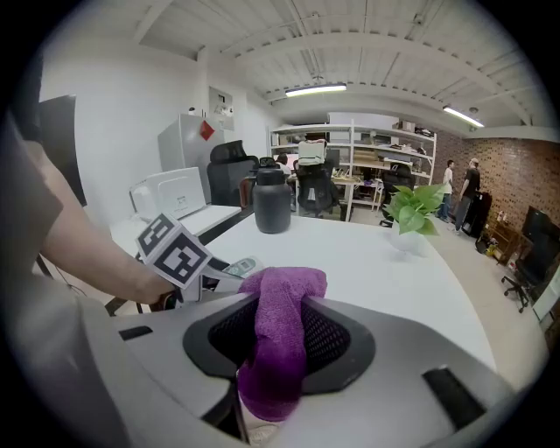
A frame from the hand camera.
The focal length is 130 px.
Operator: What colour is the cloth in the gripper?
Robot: Purple
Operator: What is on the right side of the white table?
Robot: A leafy plant
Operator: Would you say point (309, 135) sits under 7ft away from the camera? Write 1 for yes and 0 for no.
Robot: 0
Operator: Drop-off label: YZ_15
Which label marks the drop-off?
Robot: YZ_15
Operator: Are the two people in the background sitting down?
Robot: No, the two people in the background are standing.
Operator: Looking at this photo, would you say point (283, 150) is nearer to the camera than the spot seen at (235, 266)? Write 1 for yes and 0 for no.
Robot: 0
